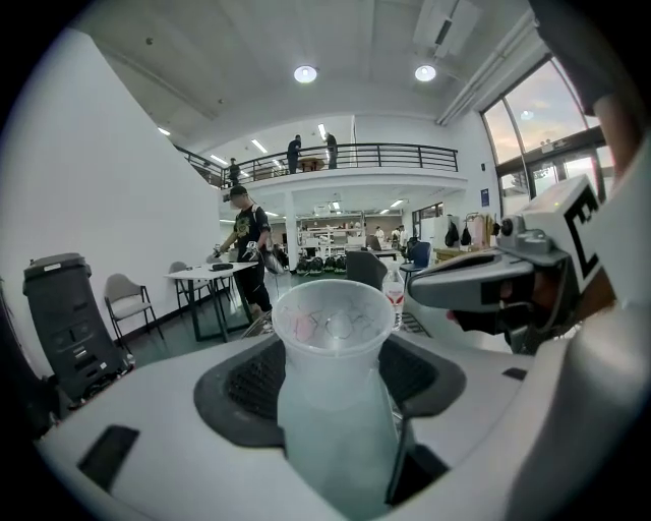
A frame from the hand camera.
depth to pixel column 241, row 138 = 4774 mm
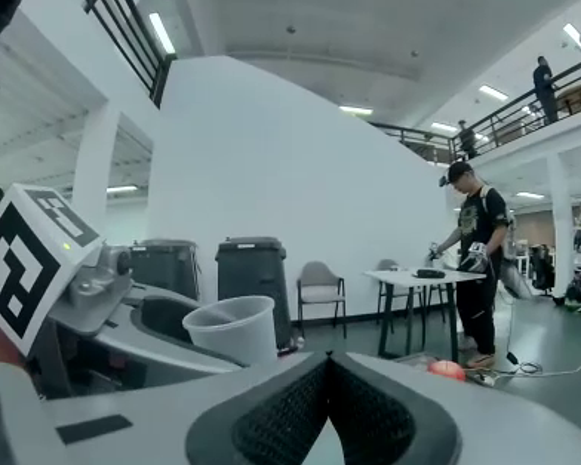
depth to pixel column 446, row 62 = 3889 mm
